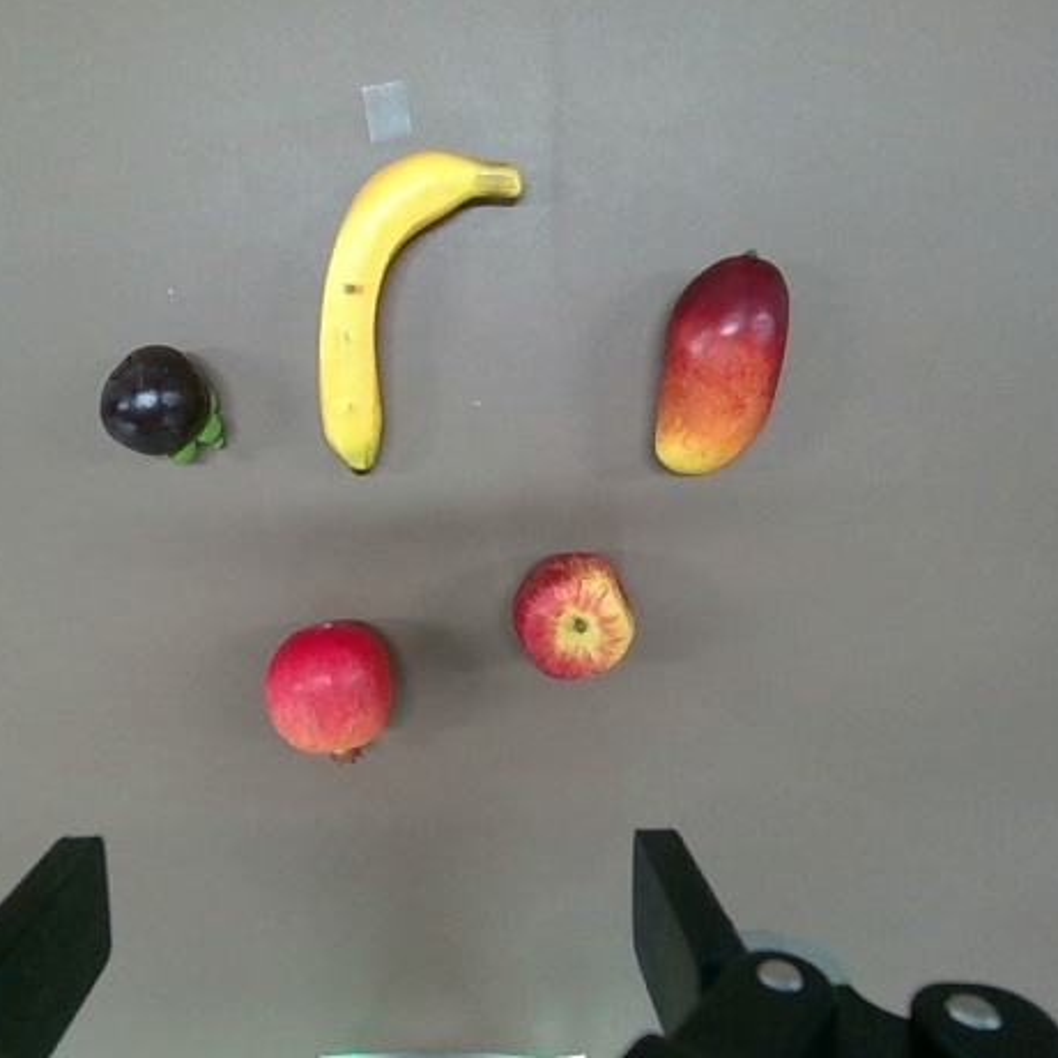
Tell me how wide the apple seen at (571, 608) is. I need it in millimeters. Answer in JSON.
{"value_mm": 63}
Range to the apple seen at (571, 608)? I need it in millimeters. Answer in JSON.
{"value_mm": 496}
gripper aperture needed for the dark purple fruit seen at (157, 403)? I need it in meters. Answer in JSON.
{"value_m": 0.059}
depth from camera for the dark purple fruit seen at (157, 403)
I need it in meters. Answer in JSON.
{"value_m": 0.490}
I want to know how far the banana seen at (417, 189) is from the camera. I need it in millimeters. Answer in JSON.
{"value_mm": 476}
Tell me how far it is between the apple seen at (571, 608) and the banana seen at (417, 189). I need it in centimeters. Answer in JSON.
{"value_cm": 24.2}
